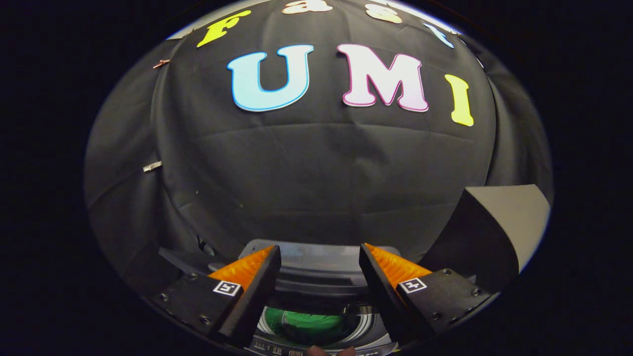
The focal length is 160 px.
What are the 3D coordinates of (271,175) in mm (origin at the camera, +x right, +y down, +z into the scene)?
(-141, -30, 448)

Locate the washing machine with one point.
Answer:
(316, 277)

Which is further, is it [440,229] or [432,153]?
[440,229]

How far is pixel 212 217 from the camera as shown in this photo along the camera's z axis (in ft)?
1.675

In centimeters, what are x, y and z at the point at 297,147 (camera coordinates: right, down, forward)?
(-6.2, -11.4, 41.7)

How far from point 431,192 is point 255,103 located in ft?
2.123

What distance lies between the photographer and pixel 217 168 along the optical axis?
17.09 inches

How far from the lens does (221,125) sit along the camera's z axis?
381mm

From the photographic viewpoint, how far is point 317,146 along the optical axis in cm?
41.9

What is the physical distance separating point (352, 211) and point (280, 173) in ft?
0.847

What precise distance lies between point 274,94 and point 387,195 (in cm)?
47.2

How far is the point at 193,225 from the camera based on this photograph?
53.5cm

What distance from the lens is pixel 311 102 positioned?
369 millimetres

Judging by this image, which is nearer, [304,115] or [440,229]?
[304,115]

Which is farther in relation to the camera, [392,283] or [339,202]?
[339,202]

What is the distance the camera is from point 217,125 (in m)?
0.379

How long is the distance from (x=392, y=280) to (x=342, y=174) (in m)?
0.382

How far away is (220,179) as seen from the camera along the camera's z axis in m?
0.449
